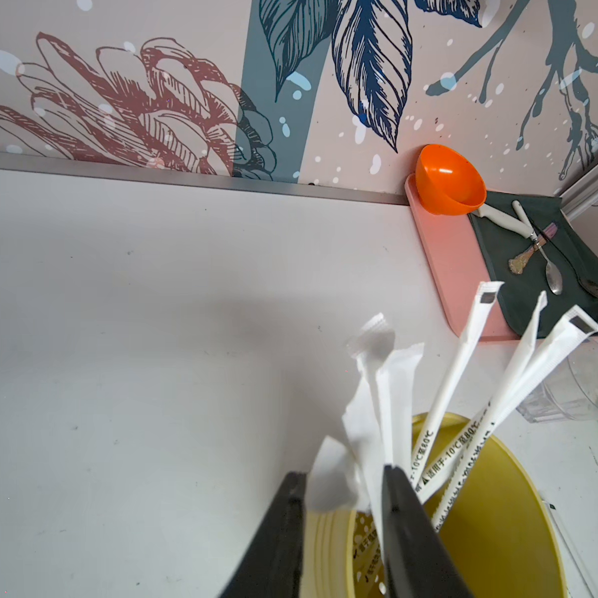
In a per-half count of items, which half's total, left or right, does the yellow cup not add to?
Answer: Left
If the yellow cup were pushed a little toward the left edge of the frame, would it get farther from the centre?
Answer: No
